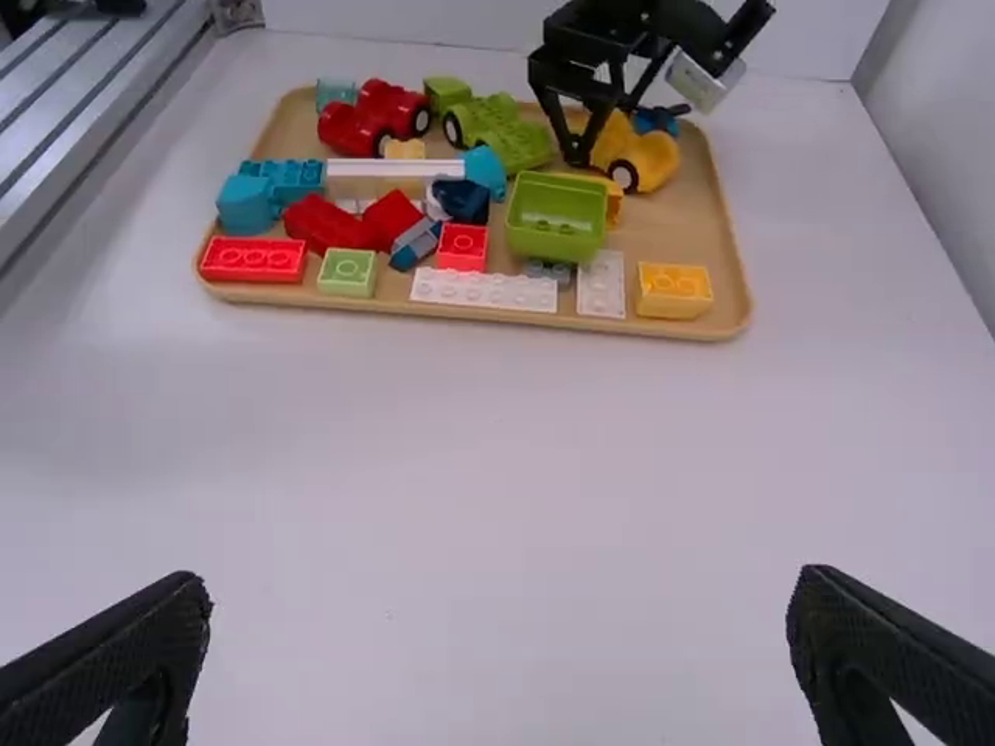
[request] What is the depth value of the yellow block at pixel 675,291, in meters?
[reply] 0.400 meters
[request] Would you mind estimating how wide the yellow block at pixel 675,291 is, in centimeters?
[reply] 4.9 centimeters
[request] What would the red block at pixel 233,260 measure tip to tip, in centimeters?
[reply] 6.9 centimeters
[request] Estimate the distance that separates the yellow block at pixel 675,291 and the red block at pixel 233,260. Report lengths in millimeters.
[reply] 292 millimeters
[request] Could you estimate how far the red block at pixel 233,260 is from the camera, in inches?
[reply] 15.8 inches
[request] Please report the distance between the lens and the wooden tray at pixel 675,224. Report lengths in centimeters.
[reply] 47.7 centimeters
